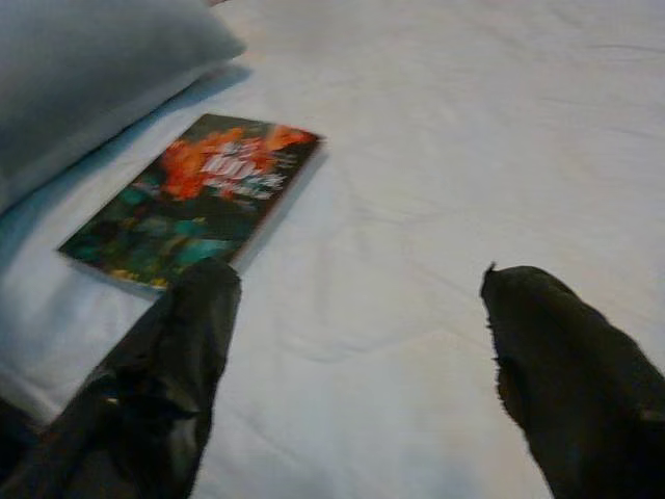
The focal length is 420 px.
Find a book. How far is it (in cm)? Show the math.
Pixel: (191, 198)
Opposite edges: (117, 281), (284, 126)
Apparent size = sqrt((284 - 117)^2 + (281 - 126)^2) = 228 px
Actual size: about 20.7 cm
Depth = focal length * actual size / apparent size = 420 * 20.7 / 228 = 38.1 cm
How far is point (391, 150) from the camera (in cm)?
41.2
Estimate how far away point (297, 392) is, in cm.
27.0
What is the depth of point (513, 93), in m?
0.473
